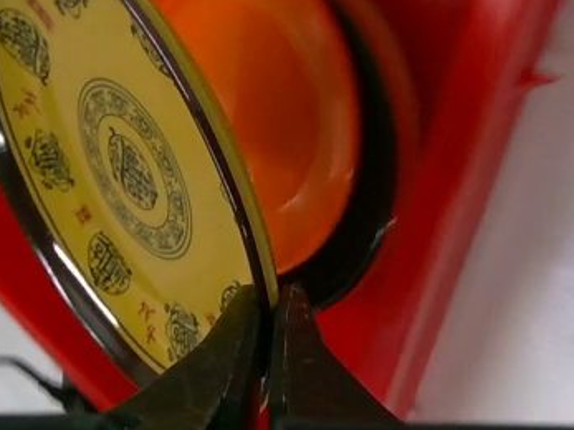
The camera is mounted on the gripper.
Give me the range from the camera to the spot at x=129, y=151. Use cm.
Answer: 18.0 centimetres
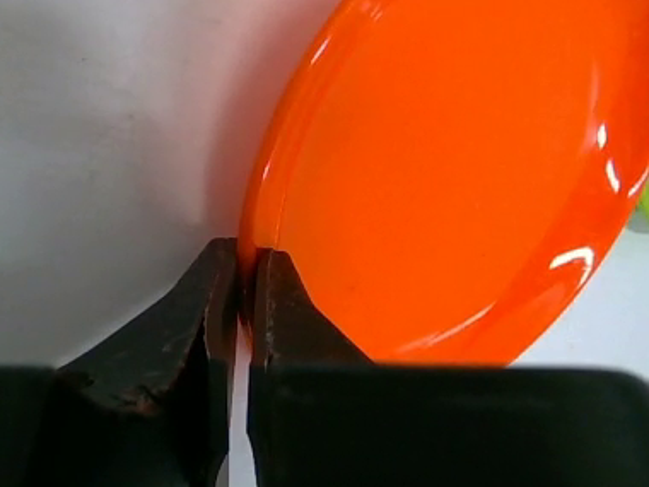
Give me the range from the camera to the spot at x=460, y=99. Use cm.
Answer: 18.3 centimetres
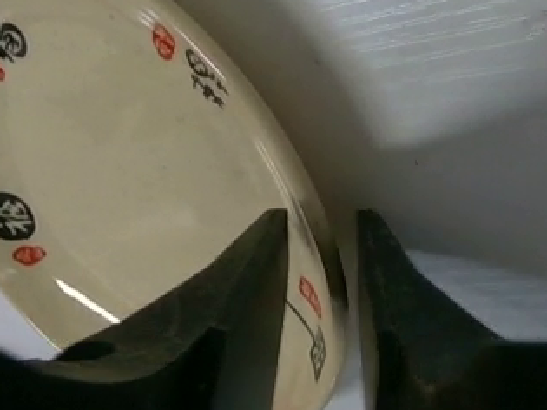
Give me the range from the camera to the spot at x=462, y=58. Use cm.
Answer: 11.6 centimetres
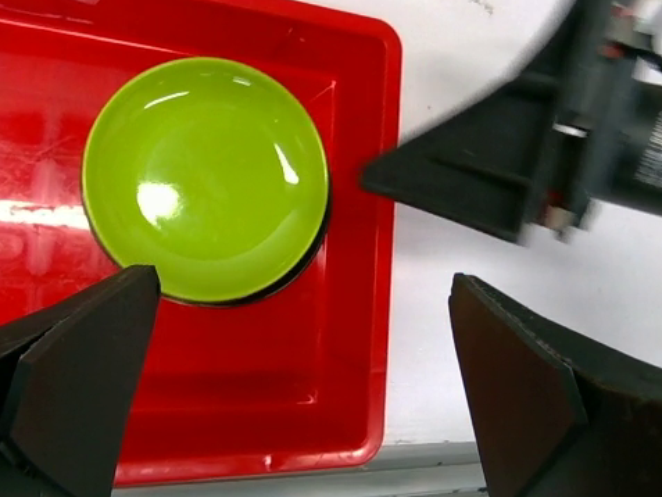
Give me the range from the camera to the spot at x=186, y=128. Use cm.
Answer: 34.2 centimetres
